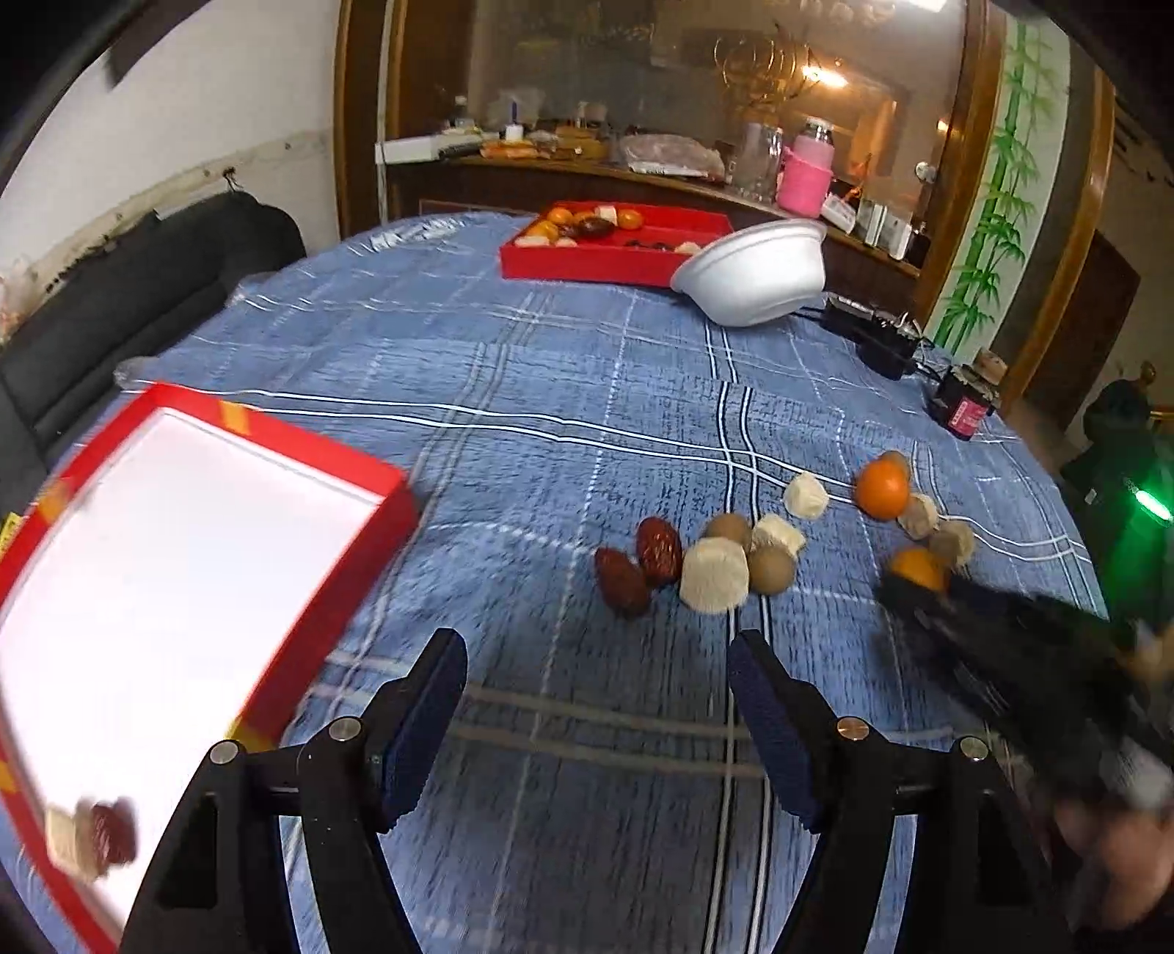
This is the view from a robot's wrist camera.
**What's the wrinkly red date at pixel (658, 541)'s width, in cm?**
1.9cm

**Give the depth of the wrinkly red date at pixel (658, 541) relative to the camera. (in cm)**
18.2cm

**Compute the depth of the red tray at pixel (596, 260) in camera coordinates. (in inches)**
14.4in

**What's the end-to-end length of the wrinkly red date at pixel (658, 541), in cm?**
3.0cm

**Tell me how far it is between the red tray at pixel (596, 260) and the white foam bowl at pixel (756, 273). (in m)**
0.154m

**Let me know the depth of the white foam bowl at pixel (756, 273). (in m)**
0.284m

